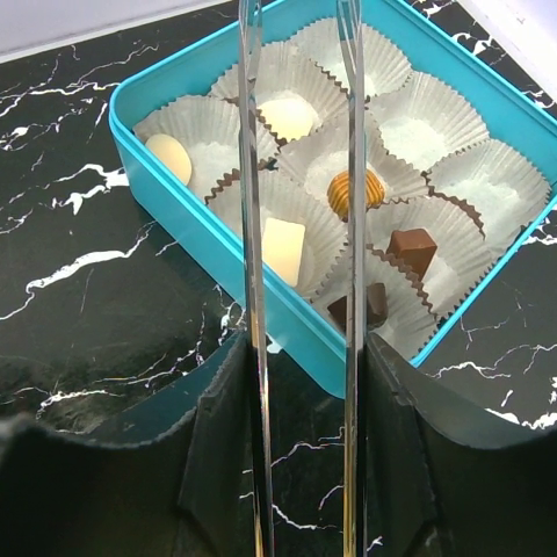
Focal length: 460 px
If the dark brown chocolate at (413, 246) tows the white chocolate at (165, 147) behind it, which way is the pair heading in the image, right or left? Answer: Right.
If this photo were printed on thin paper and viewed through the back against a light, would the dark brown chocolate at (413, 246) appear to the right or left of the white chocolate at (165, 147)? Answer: Left.
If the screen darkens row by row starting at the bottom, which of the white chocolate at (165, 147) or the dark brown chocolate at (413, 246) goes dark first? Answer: The dark brown chocolate.
